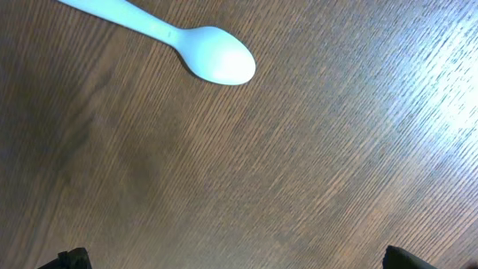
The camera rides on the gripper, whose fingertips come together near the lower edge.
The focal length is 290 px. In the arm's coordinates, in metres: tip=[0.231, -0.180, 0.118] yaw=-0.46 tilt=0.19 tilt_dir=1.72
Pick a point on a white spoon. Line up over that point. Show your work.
White spoon: pixel (217, 57)
Going straight down, the gripper lands at: (249, 160)
Offset right in the image ≈ -0.022 m
Offset up in the image ≈ 0.073 m
Image right, in the arm's axes = (cos(yaw), sin(yaw)) = (cos(-0.46), sin(-0.46)) = (0.896, -0.444)
Image up, in the arm's axes = (-sin(yaw), cos(yaw)) = (0.444, 0.896)
Move = offset right × image right + offset up × image up = -0.022 × (0.896, -0.444) + 0.073 × (0.444, 0.896) = (0.013, 0.075) m
New position = tip + move = (0.231, -0.180) + (0.013, 0.075) = (0.244, -0.105) m
Distance to move = √(0.013² + 0.075²) = 0.076 m
Already lined up (within 0.02 m)? 0.076 ≥ 0.02, so no
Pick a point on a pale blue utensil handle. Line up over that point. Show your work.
Pale blue utensil handle: pixel (162, 34)
Going straight down, the gripper lands at: (249, 160)
Offset right in the image ≈ -0.060 m
Offset up in the image ≈ 0.088 m
Image right, in the arm's axes = (cos(yaw), sin(yaw)) = (cos(-0.46), sin(-0.46)) = (0.896, -0.444)
Image up, in the arm's axes = (-sin(yaw), cos(yaw)) = (0.444, 0.896)
Move = offset right × image right + offset up × image up = -0.060 × (0.896, -0.444) + 0.088 × (0.444, 0.896) = (-0.015, 0.105) m
New position = tip + move = (0.231, -0.180) + (-0.015, 0.105) = (0.216, -0.075) m
Distance to move = √((-0.015)² + 0.105²) = 0.106 m
Already lined up (within 0.02 m)? 0.106 ≥ 0.02, so no
